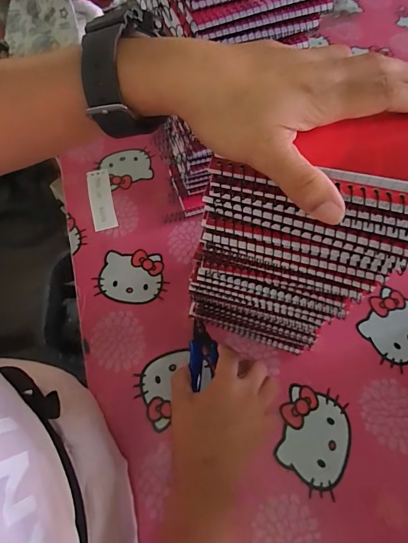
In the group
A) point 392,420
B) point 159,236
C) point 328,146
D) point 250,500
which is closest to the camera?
point 328,146

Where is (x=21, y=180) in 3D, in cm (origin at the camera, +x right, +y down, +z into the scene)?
(-79.7, -40.4, 153.9)

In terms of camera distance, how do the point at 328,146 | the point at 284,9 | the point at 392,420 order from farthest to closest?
the point at 392,420 → the point at 284,9 → the point at 328,146

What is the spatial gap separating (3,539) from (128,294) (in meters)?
0.298

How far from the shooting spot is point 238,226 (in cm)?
25.3

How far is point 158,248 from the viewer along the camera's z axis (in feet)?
1.605

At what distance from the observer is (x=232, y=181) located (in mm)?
207

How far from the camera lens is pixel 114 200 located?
0.520 m

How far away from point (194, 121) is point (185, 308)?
300 millimetres

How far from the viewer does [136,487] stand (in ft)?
1.247

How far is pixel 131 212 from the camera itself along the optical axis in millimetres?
512

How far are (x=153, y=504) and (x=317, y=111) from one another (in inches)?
14.57

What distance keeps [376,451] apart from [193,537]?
218 mm

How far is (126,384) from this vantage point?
420 mm

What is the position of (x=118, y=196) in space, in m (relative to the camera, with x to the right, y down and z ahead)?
(-0.125, -0.112, 0.522)

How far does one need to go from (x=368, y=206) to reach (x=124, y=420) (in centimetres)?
32.9

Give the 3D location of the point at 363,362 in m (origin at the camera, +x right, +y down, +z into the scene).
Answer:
(0.174, 0.096, 0.438)

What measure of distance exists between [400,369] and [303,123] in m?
0.347

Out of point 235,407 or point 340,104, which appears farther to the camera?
point 235,407

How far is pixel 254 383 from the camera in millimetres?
358

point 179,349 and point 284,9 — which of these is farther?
point 179,349

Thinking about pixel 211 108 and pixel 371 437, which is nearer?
pixel 211 108

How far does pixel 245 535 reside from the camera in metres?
0.368
